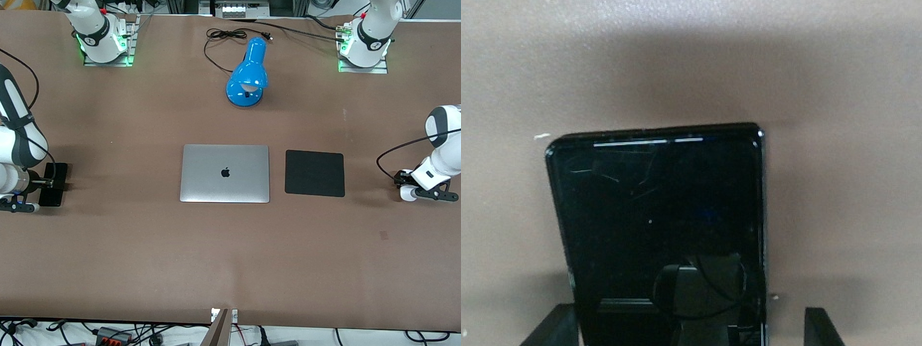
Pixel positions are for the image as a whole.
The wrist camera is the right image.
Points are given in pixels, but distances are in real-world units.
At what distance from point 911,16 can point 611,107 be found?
10.0 centimetres

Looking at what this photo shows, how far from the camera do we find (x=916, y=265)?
5.62 inches

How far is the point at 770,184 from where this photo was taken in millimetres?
135

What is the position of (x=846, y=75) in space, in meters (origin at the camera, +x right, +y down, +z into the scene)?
(0.050, -0.032, 0.122)

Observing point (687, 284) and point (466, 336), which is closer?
point (687, 284)

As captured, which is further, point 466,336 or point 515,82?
point 466,336

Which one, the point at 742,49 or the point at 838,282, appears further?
the point at 838,282

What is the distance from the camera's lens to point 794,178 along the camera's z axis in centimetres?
13.4

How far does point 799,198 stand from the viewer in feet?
0.45

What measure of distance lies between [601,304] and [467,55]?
0.09m

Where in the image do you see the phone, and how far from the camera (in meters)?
(661, 234), 0.130 meters

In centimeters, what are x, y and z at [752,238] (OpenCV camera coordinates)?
(2.1, 2.2, 12.8)

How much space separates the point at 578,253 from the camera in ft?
0.44

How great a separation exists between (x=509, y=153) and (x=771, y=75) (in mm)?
93

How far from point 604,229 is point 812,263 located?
0.08 meters

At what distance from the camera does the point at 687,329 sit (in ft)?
0.46

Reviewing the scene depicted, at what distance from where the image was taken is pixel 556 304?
0.16 meters

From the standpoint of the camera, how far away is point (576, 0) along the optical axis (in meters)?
0.12
